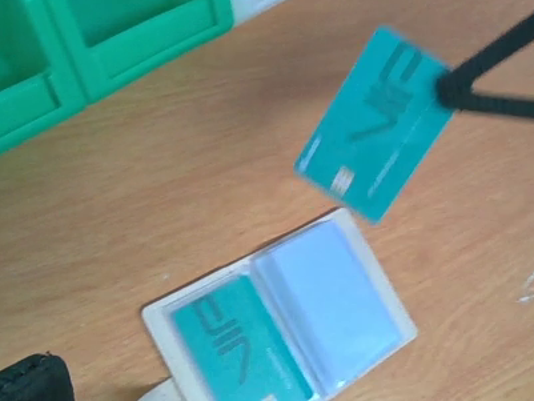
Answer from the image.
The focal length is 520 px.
Query: Regarding the picture, is the teal card at (384, 120) down or up from the blue card at (342, 325)?
Result: Up
Query: Is your hand currently to the right of the blue card at (342, 325)?
Result: No
Query: To narrow the gripper's gap from the teal card at (384, 120), is a move to the left or to the right needed?
Result: Right
